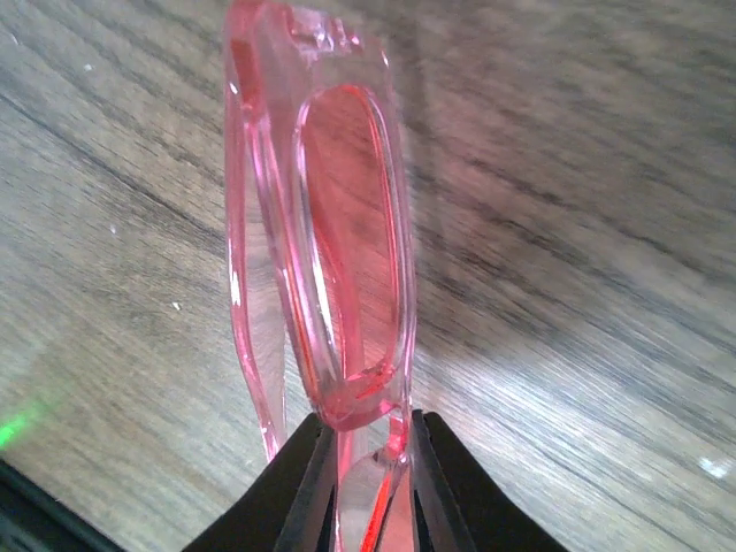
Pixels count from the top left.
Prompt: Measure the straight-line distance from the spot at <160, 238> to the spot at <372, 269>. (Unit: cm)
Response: Roughly 6.5 cm

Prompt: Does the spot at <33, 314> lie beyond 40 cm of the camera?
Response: No

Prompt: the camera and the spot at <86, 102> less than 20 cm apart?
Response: Yes

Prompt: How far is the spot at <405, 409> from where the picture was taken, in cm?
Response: Roughly 11.2 cm

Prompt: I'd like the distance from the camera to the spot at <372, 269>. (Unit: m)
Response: Roughly 0.107 m

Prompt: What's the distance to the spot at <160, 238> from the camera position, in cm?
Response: Roughly 12.9 cm

